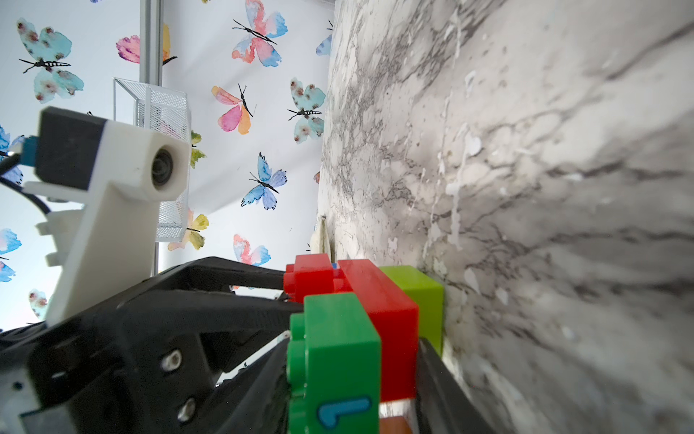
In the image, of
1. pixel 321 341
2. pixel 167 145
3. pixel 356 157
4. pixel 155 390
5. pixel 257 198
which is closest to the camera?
pixel 321 341

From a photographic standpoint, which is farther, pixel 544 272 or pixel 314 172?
pixel 314 172

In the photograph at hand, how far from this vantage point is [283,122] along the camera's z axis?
640mm

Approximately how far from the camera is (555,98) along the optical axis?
66mm

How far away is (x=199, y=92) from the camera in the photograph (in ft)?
1.931

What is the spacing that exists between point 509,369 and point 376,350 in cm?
4.3

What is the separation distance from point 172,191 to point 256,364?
0.086 meters

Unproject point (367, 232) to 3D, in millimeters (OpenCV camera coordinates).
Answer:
(17, 14, 210)

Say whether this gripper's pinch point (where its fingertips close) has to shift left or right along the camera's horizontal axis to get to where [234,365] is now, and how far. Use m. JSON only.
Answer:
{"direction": "left", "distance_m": 0.063}

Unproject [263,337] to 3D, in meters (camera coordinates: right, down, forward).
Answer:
(-0.048, 0.064, 0.137)

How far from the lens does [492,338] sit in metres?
0.080

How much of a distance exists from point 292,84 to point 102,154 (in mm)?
613

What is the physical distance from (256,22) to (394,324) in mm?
729

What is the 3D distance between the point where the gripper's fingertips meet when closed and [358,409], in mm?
32

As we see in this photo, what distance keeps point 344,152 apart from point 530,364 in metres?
0.295

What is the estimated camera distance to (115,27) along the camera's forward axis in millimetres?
525

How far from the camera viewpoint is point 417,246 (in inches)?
5.08

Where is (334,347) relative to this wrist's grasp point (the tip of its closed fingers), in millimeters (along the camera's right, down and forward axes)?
(-4, -20, -34)

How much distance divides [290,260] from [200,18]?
59.1 centimetres

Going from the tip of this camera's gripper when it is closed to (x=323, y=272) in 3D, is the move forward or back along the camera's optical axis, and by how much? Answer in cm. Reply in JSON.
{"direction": "forward", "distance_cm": 2.1}

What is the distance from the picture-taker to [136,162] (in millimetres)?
100

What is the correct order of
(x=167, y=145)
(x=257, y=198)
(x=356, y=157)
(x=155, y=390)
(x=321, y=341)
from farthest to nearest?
(x=257, y=198) > (x=356, y=157) > (x=167, y=145) > (x=155, y=390) > (x=321, y=341)

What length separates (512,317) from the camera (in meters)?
0.074

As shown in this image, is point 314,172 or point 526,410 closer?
point 526,410

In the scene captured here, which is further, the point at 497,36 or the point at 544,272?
the point at 497,36

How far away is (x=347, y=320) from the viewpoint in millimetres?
72

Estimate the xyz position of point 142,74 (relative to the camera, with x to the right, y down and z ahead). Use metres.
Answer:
(-0.448, -0.285, 0.527)
